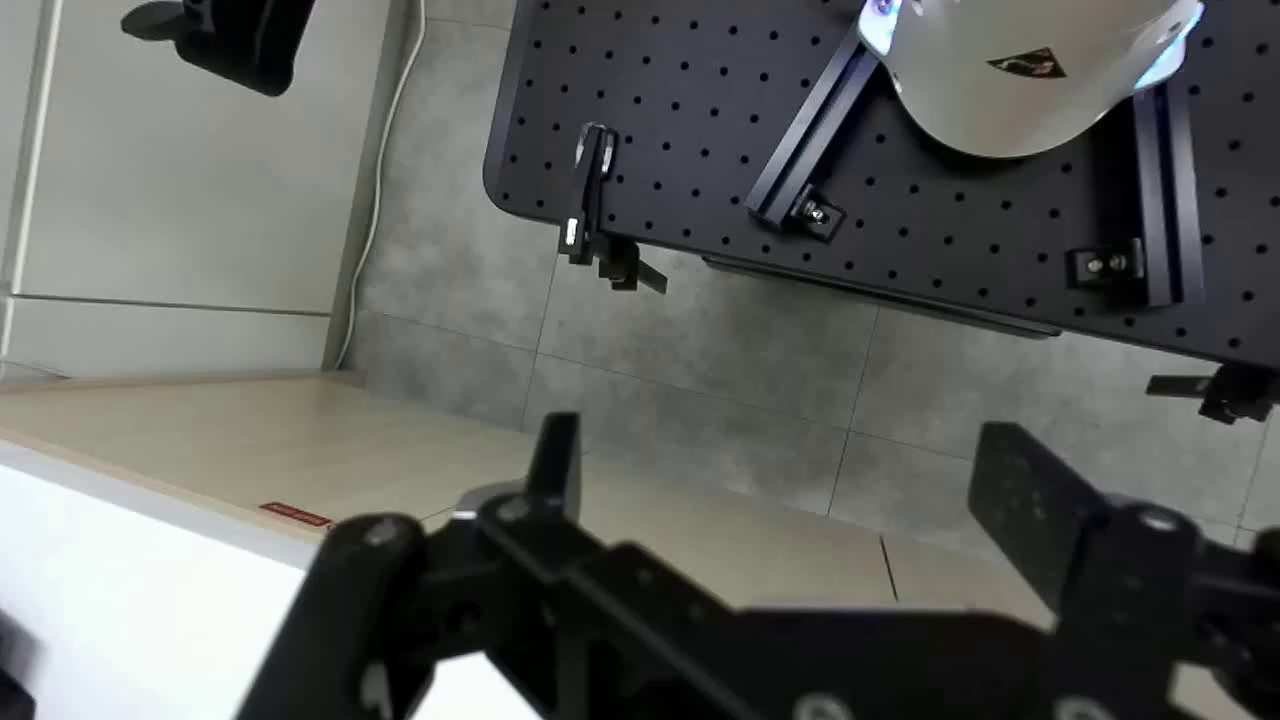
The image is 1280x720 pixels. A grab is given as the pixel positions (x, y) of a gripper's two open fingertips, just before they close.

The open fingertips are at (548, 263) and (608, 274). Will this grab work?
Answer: No

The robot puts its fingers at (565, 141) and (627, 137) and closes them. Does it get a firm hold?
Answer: No

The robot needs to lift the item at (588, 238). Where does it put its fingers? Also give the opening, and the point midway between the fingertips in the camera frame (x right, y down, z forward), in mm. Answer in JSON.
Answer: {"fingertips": [[565, 192], [615, 201]], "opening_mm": 41, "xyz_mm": [-42, -127, 559]}

